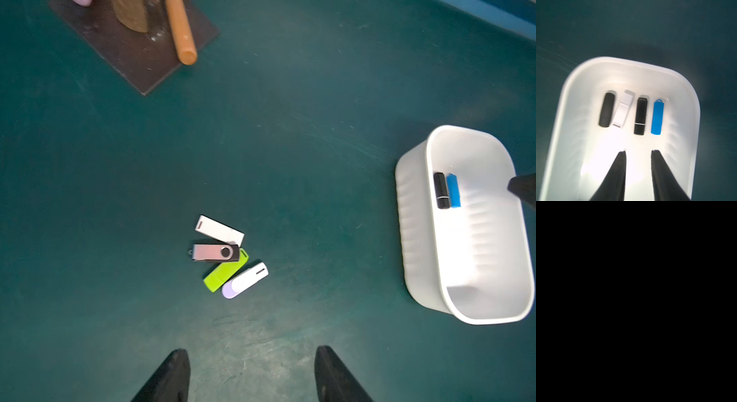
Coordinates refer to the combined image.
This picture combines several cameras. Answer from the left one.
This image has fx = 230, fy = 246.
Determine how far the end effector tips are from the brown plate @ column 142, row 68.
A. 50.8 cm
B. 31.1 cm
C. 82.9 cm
B.
